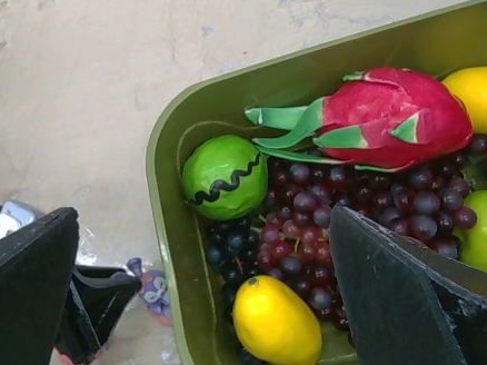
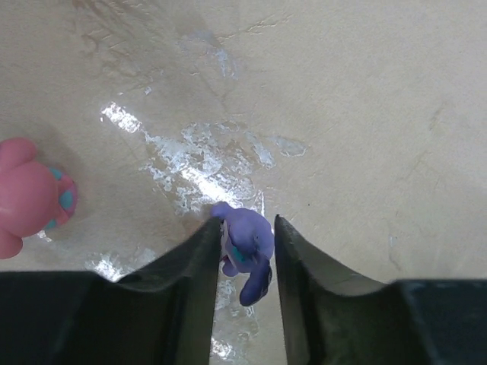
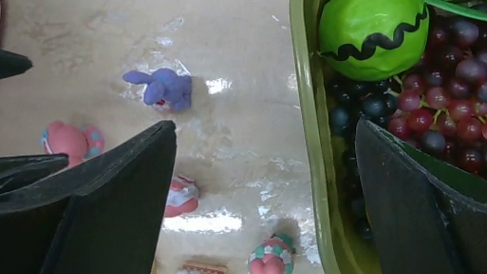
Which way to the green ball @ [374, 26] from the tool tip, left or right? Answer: right
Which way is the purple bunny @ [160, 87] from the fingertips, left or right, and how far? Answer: 9.7 cm left
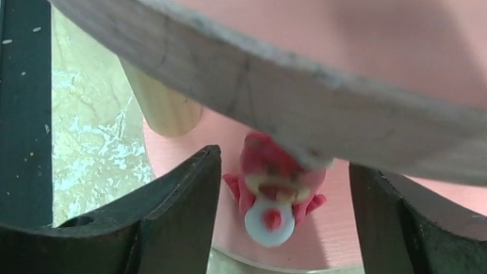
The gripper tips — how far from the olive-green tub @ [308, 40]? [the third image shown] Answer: 9.6 cm
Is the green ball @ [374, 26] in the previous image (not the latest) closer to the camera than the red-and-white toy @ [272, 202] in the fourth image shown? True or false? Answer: false
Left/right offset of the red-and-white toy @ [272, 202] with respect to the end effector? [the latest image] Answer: 0.5 cm left
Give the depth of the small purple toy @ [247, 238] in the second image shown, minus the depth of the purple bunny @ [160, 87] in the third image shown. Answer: -19.0 cm
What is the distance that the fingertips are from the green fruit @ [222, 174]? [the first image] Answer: 23.9 cm
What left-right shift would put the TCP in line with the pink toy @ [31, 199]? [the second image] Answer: 10.2 cm left
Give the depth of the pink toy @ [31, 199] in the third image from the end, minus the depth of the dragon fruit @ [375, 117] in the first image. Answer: -21.6 cm
